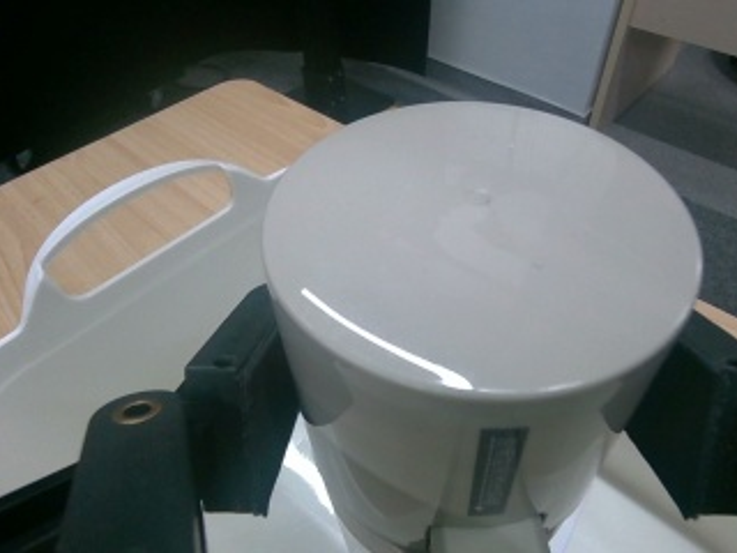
Of the two, pixel (675, 118) and pixel (284, 54), the farther is pixel (284, 54).
Measured from the camera, the farther of pixel (47, 125) and pixel (148, 203) is pixel (47, 125).
Behind pixel (107, 286), at a greater camera distance, sits pixel (259, 134), by 23 centimetres.
Pixel (604, 81) appears at a camera distance of 125 centimetres.
